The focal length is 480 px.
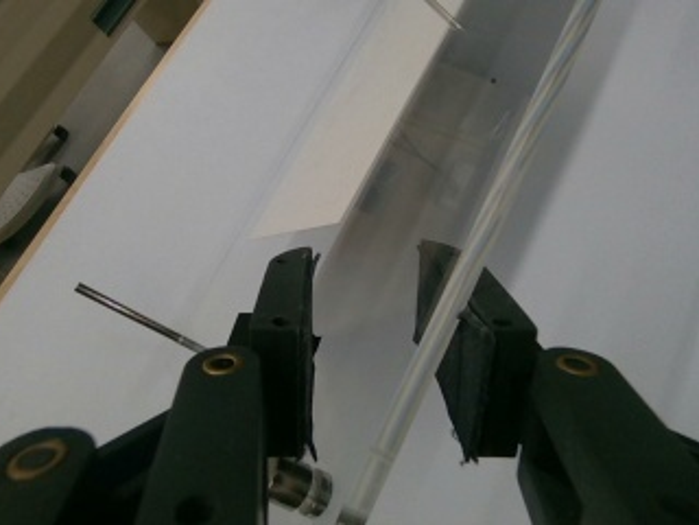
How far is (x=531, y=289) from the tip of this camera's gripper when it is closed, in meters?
0.13

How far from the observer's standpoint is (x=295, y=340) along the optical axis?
78mm

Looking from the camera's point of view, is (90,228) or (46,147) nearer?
(90,228)

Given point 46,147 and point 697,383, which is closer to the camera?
point 697,383

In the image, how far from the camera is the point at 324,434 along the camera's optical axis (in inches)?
8.78

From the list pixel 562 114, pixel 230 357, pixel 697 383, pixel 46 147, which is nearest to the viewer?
pixel 230 357

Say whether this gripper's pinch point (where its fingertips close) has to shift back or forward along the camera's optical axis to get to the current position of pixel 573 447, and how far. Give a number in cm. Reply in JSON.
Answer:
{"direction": "back", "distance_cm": 5.4}

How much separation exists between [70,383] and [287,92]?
261 mm

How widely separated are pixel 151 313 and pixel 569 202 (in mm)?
258

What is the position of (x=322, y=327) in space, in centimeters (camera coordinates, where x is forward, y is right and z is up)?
(25.1, -1.5, -3.4)

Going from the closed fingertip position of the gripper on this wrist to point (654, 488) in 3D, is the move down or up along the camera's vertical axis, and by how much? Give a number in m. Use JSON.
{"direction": "down", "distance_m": 0.016}

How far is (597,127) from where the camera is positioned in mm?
237

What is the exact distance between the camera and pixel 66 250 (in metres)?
0.40

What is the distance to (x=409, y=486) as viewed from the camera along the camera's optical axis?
0.20 m

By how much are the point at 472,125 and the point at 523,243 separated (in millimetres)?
82

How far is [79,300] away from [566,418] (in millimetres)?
377

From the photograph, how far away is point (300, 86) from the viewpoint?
35.6 cm

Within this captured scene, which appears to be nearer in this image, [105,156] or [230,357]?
[230,357]

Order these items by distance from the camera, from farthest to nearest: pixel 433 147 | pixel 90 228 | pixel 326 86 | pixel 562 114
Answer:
pixel 90 228 > pixel 326 86 > pixel 433 147 > pixel 562 114

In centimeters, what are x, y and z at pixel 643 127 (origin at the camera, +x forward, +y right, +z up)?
(22.7, 13.6, 6.3)

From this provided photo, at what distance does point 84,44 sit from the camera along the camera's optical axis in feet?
4.24

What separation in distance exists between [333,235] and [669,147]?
16.7 cm

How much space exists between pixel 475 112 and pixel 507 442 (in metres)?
0.23

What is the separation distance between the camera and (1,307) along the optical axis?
401 millimetres

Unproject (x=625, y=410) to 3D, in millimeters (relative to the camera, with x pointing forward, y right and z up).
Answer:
(63, 36, -19)

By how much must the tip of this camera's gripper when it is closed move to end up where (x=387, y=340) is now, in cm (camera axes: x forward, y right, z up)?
(11.8, 1.5, -3.0)

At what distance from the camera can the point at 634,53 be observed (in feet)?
0.81
